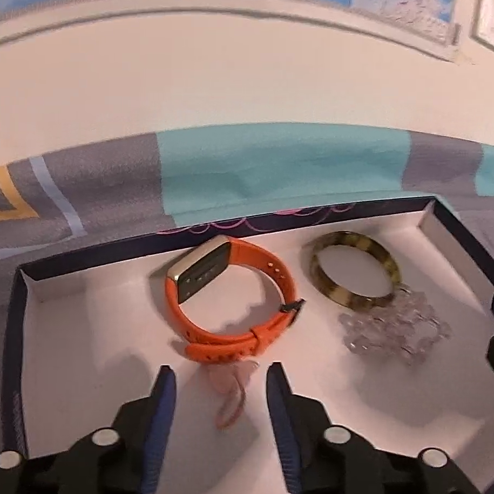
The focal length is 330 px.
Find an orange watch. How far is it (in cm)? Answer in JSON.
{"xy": [206, 261], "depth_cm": 17.1}
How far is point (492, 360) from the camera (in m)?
0.09
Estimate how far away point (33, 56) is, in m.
0.15
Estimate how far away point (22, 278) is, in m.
0.15
